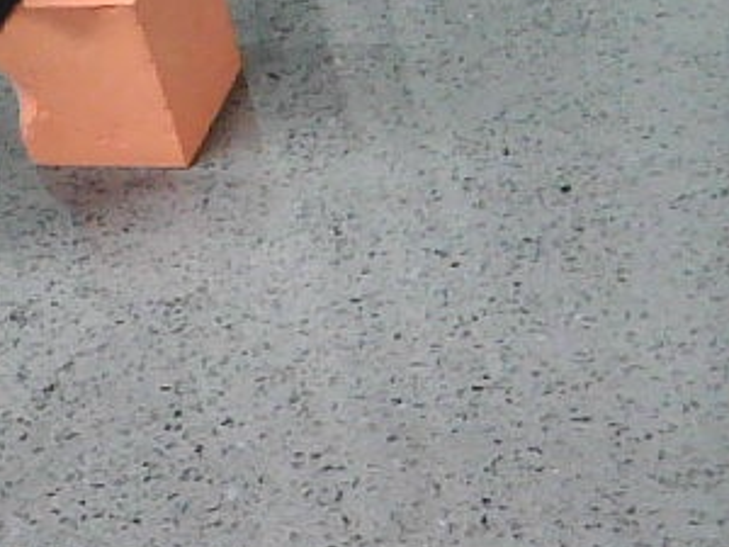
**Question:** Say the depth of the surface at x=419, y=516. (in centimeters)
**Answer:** About 28.0 centimeters.

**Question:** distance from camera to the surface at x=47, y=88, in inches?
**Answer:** Somewhere near 15.4 inches.

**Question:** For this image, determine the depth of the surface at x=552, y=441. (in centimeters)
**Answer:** Estimated at 29.1 centimeters.

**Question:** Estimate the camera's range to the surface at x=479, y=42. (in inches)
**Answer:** It's roughly 16.8 inches from the lens.

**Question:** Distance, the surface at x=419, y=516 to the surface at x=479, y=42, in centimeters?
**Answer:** Close to 20.3 centimeters.

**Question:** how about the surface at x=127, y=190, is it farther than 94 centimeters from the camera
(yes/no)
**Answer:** No

